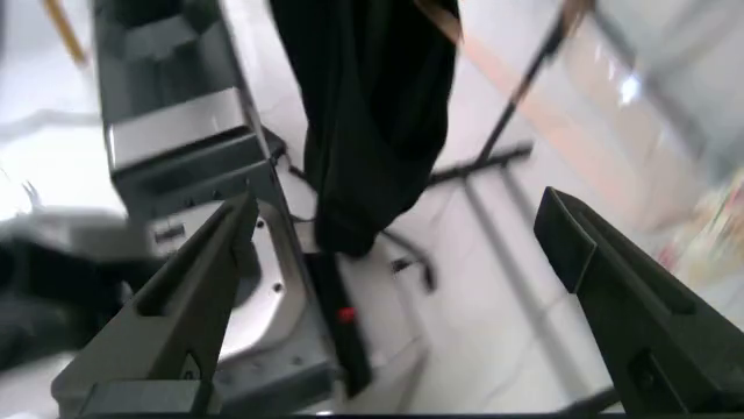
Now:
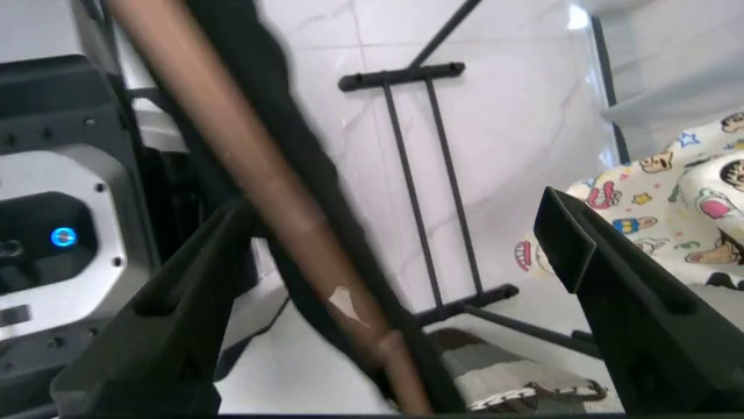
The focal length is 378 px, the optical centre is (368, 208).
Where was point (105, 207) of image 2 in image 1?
[265, 240]
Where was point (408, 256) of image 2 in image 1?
[530, 340]
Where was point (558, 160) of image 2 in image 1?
[665, 210]
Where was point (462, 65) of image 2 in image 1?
[528, 145]
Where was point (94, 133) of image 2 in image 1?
[252, 187]
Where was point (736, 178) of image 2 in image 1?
out of view
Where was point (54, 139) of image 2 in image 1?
[221, 197]
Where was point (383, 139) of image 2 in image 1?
[471, 223]
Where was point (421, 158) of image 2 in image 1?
[514, 235]
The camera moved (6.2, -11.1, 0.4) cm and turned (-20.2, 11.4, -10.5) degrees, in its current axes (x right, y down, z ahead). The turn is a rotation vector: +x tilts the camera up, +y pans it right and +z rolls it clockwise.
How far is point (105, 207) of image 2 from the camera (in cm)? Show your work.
Match in image 1: (265, 240)
Lens distortion: small
Without the rotation = (265, 240) rotated by (20.2, -11.4, 10.5) degrees = (180, 71)
Parallax in y = 71 - 207 = -136 px
Pixels from centre = 71 - 208 = -137 px
Depth = (focal length × move down - pixels from centre × move ahead) / parallax = (378 × (-11.1) - (-137) × 0.4) / (-136) = (-4195.8 - (-54.8)) / (-136) = -4141 / (-136) = 30.4 cm
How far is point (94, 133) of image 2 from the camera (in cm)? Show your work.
Match in image 1: (252, 187)
Lens distortion: small
Without the rotation = (252, 187) rotated by (20.2, -11.4, 10.5) degrees = (166, 2)
Parallax in y = 2 - 133 = -131 px
Pixels from centre = 2 - 208 = -206 px
Depth = (focal length × move down - pixels from centre × move ahead) / parallax = (378 × (-11.1) - (-206) × 0.4) / (-131) = (-4195.8 - (-82.4)) / (-131) = -4113.4 / (-131) = 31.4 cm
